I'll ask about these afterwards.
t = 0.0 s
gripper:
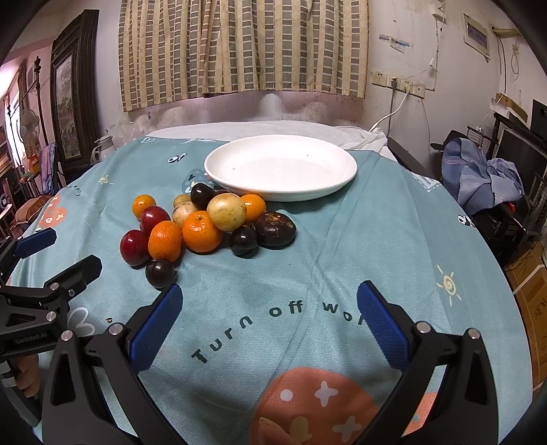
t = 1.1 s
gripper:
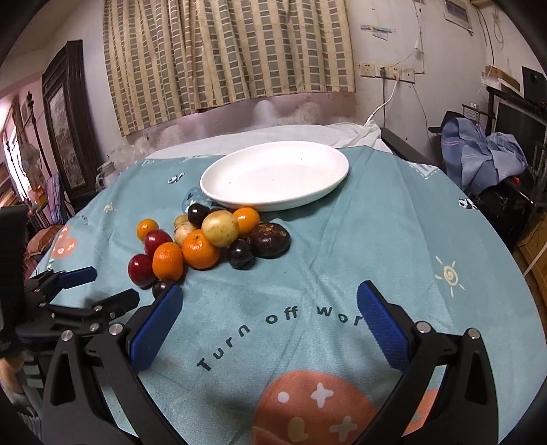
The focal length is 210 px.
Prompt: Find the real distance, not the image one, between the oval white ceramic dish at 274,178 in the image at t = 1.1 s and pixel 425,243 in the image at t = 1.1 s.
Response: 27.2 cm

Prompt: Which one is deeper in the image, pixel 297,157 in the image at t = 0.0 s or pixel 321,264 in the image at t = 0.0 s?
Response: pixel 297,157 in the image at t = 0.0 s

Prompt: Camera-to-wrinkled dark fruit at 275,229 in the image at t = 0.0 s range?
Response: 22.0 cm

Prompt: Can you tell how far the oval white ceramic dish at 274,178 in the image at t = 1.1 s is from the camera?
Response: 37.4 cm

